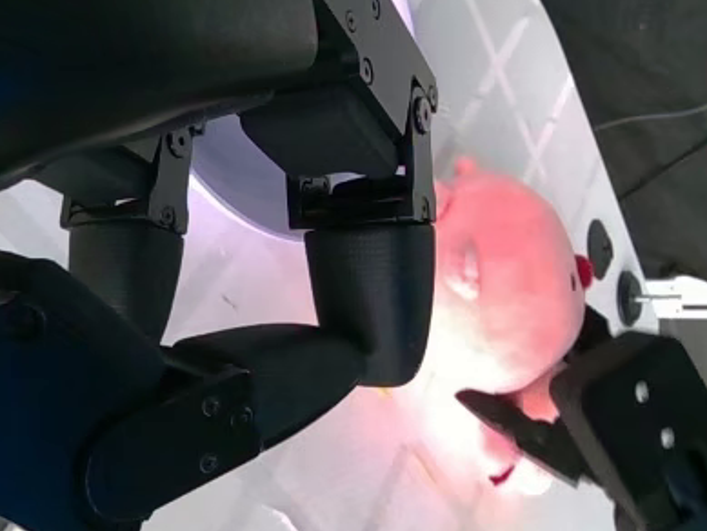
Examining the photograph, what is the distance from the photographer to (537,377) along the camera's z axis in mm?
386

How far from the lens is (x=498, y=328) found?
0.370m

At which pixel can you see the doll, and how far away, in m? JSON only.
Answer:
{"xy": [511, 282], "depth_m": 0.364}

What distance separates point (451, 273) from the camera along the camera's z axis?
1.203ft

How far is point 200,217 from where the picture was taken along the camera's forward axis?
30.8 cm

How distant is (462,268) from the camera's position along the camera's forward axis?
1.199 ft

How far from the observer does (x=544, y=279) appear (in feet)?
1.204

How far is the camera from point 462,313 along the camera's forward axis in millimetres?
372
